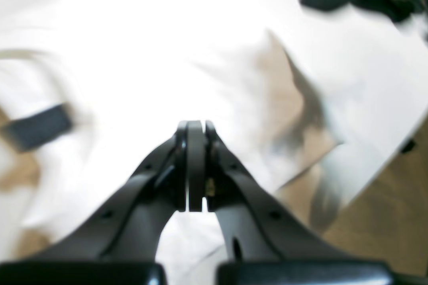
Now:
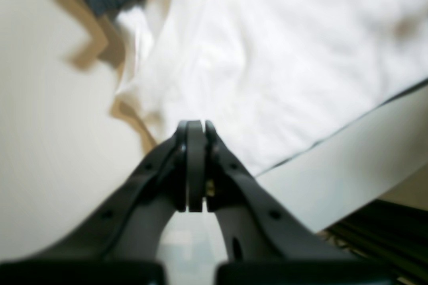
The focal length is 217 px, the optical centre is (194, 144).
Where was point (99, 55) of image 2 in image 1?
[29, 177]
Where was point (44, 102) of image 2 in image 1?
out of view
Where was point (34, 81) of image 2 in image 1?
out of view
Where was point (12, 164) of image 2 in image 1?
out of view
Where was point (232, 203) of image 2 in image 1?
on the gripper
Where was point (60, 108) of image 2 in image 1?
out of view
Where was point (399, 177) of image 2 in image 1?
hidden
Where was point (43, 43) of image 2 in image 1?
out of view
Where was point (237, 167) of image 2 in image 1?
on the gripper
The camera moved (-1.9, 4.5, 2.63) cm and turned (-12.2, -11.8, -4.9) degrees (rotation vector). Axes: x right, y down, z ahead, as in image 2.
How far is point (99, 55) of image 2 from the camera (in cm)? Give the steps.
Same point in image 1: (29, 177)
Lens distortion: small
Corrected for the turn = (29, 177) rotated by (12.2, 11.8, 4.9) degrees = (91, 119)
Parallax in y = 119 - 55 = 64 px
Pixels from centre = 119 - 144 = -25 px
Depth = (focal length × move down - pixels from centre × move ahead) / parallax = (217 × 4.5 - (-25) × 2.63) / 64 = (976.5 - (-65.75)) / 64 = 1042.25 / 64 = 16.3 cm
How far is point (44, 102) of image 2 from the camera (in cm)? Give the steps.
Same point in image 1: out of view, so can't triangulate
Depth by eye ≈ 16.0 cm
